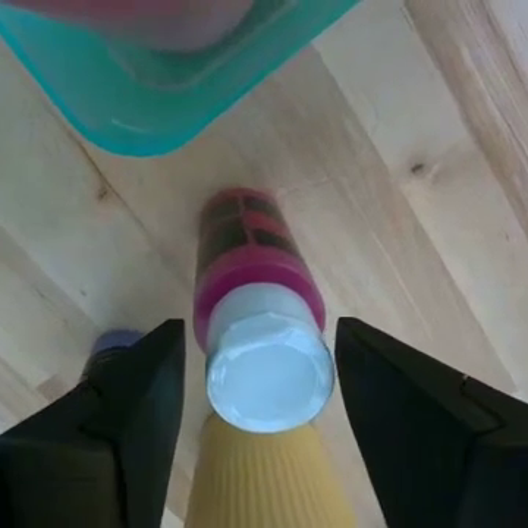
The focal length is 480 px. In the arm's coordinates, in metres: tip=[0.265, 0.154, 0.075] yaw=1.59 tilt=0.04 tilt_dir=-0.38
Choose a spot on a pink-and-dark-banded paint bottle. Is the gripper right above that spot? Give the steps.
Pink-and-dark-banded paint bottle: at (258, 286)
Going straight down, the gripper lands at: (272, 341)
Gap right in the image ≈ -0.003 m
Gap up in the image ≈ 0.011 m
Image right, in the arm's axes = (cos(yaw), sin(yaw)) = (cos(1.59), sin(1.59)) = (-0.019, 1.000)
Image up, in the arm's axes = (-sin(yaw), cos(yaw)) = (-1.000, -0.019)
Move = gap right × image right + gap up × image up = -0.003 × (-0.019, 1.000) + 0.011 × (-1.000, -0.019) = (-0.011, -0.003) m
Goal = tip + move = (0.265, 0.154) + (-0.011, -0.003) = (0.254, 0.151) m
Distance to move = √((-0.011)² + (-0.003)²) = 0.011 m
Lined up (within 0.02 m)? 0.011 < 0.02, so yes
